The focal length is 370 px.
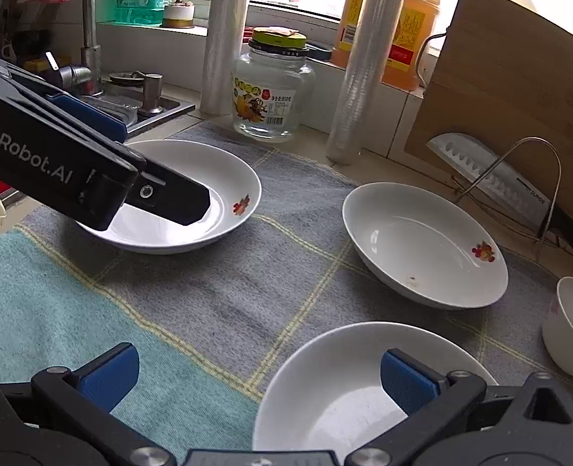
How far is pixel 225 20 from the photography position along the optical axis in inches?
18.73

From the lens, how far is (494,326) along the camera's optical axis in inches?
12.35

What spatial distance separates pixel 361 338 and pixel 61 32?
3.074 ft

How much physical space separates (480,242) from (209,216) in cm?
29.1

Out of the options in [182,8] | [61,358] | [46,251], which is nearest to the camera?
[61,358]

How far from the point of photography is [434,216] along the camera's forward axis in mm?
410

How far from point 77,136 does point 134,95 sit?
0.588 metres

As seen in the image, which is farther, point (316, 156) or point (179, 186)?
point (316, 156)

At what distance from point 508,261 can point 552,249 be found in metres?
0.139

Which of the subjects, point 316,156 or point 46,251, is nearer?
point 46,251

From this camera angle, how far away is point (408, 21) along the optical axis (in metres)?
0.448

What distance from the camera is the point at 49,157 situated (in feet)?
0.261

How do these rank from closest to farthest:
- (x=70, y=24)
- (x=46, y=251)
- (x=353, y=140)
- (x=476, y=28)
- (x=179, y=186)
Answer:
(x=179, y=186)
(x=46, y=251)
(x=476, y=28)
(x=353, y=140)
(x=70, y=24)

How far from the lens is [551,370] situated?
28.1 cm

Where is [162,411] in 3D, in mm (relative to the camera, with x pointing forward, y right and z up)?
(199, -74, -107)

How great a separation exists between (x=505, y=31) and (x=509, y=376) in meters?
0.394

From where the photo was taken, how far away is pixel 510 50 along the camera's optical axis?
1.196 ft

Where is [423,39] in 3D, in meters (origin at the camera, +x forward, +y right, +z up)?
(0.454, 0.195, 0.274)

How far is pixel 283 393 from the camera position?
7.94 inches

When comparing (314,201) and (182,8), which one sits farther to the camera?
(182,8)

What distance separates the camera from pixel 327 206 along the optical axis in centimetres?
39.9

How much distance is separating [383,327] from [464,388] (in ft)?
0.572

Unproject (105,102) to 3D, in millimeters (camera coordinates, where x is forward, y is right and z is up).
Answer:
(559, -303, 227)
